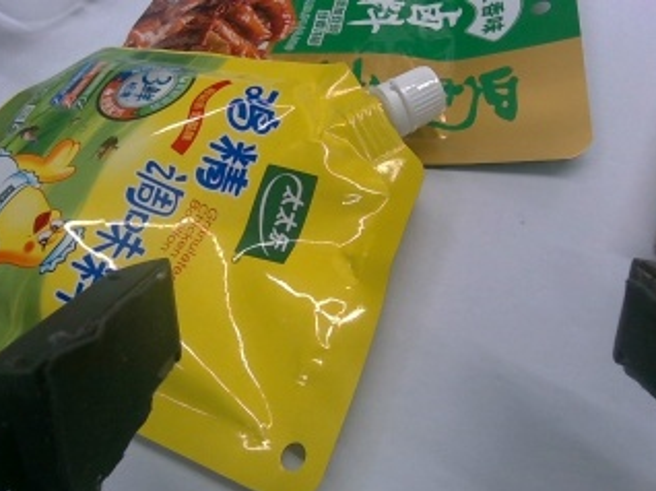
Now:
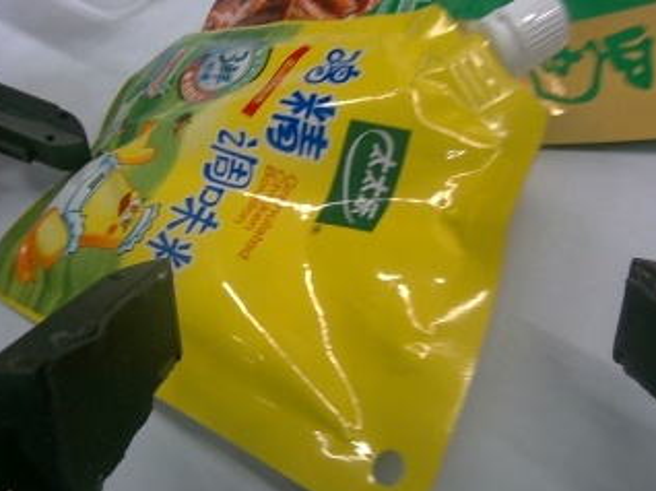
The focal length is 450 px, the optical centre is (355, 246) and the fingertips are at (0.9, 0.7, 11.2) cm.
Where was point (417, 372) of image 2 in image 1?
[318, 380]
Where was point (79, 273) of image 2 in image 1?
out of view
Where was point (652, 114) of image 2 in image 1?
[514, 141]
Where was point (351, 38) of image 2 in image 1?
[269, 79]
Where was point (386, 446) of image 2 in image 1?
[292, 440]
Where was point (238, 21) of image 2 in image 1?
[158, 41]
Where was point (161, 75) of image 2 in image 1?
[79, 86]
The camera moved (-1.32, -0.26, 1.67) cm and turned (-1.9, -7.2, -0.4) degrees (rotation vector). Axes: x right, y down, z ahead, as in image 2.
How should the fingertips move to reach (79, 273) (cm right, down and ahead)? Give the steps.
Same point in image 1: out of view, so can't triangulate
Depth ≈ 15.0 cm
Right of the camera = (x - centre x) · depth / focal length = (79 - 355) · 15.0 / 450 = -9.2 cm
Down from the camera = (y - centre y) · depth / focal length = (273 - 246) · 15.0 / 450 = 0.9 cm
Offset = (right, down, depth) - fingertips = (-9.2, 0.9, 15.0) - (0.9, 0.7, 11.2) = (-10.1, 0.2, 3.8) cm
Is that point where the fingertips would close? no
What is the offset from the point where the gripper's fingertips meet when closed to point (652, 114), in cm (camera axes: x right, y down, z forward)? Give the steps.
Same point in image 1: (514, 141)
Lens distortion: small
Corrected for the turn = (514, 141) rotated by (1.9, 7.2, 0.4) degrees = (584, 120)
Parallax in x = 584 - 652 = -68 px
Pixels from centre = 584 - 355 = 229 px
Depth = (focal length · move right - pixels from centre · move ahead) / parallax = (450 · (-1.32) - 229 · 1.67) / (-68) = (-594 - 382.43) / (-68) = -976.43 / (-68) = 14.4 cm
Right of the camera = (x - centre x) · depth / focal length = (652 - 355) · 14.4 / 450 = 9.5 cm
Down from the camera = (y - centre y) · depth / focal length = (114 - 246) · 14.4 / 450 = -4.2 cm
Offset = (right, down, depth) - fingertips = (9.5, -4.2, 14.4) - (0.9, 0.7, 11.2) = (8.6, -4.9, 3.2) cm
Is that point where the fingertips would close? no
